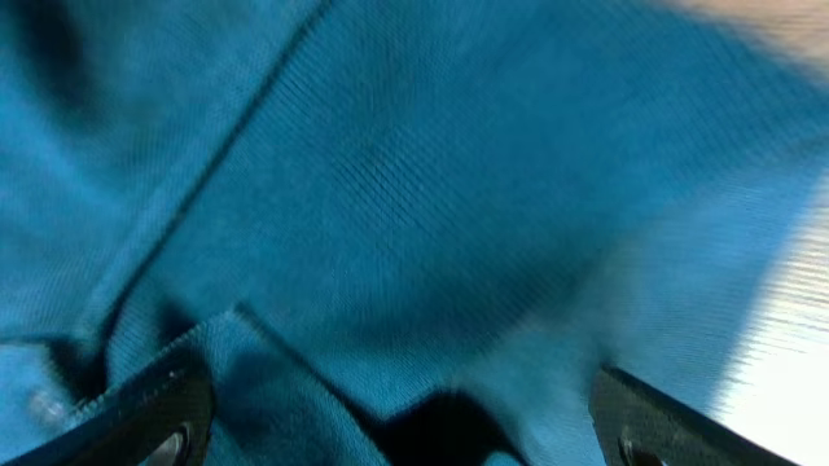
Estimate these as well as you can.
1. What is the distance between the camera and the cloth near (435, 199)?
12.8 cm
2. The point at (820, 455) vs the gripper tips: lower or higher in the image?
lower
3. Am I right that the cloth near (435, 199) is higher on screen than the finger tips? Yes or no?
yes
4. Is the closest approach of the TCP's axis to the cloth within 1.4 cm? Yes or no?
no
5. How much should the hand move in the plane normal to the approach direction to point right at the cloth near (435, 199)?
0.7 cm right and 2.7 cm up
